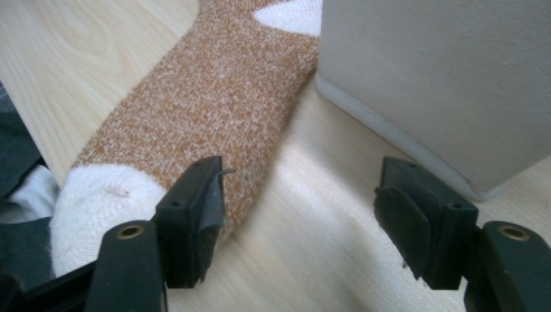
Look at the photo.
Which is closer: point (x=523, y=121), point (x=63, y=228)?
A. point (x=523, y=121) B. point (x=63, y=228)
A
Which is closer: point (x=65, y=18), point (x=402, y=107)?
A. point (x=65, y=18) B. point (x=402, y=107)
B
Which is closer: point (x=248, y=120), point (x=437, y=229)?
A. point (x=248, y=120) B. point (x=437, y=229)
B
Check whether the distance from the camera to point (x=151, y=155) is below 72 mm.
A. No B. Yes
A
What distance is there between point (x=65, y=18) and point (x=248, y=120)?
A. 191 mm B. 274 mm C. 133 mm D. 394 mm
A
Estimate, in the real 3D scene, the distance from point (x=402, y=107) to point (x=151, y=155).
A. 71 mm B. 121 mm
B
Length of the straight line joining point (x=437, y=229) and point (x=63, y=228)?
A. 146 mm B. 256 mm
A
